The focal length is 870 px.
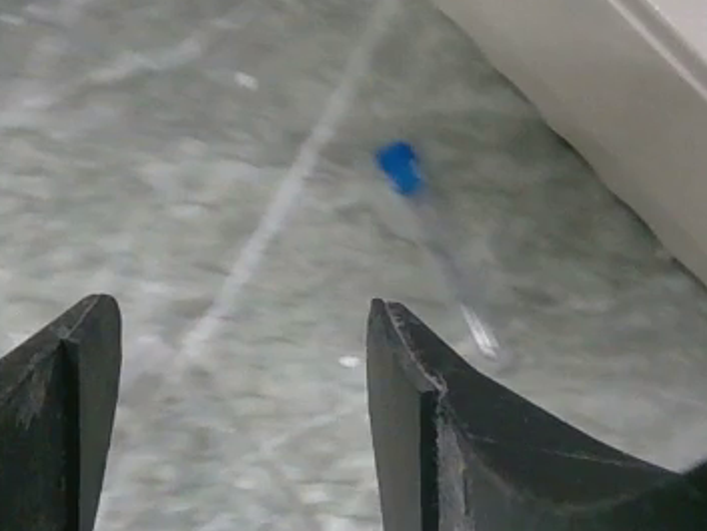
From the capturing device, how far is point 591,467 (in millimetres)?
79

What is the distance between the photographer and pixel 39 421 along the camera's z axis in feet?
0.336

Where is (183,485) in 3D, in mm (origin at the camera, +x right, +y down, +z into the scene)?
(-59, 75, 297)

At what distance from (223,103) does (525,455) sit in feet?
0.830

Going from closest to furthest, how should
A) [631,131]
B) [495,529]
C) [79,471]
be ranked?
[495,529] < [79,471] < [631,131]

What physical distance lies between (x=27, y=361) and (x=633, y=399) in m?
0.244

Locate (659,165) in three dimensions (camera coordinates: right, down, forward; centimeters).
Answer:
(8.6, -2.9, 25.2)

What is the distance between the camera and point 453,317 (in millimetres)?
310

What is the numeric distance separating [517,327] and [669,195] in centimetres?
7.2

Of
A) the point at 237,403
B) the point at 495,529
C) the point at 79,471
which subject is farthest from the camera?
the point at 237,403

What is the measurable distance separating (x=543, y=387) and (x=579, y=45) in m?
0.128

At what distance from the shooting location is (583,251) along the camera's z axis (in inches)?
12.42

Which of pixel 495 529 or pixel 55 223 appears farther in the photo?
pixel 55 223

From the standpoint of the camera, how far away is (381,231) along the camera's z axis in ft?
1.024

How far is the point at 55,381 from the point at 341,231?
0.204 metres

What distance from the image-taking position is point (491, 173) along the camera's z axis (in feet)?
1.041

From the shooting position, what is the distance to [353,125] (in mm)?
317

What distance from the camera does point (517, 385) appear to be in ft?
1.012

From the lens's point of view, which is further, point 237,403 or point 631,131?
point 237,403

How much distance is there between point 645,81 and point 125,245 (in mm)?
183

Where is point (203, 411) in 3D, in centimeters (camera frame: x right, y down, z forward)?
(-5.2, 5.0, 30.1)

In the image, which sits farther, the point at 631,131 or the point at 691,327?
the point at 691,327

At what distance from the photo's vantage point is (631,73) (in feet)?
0.700
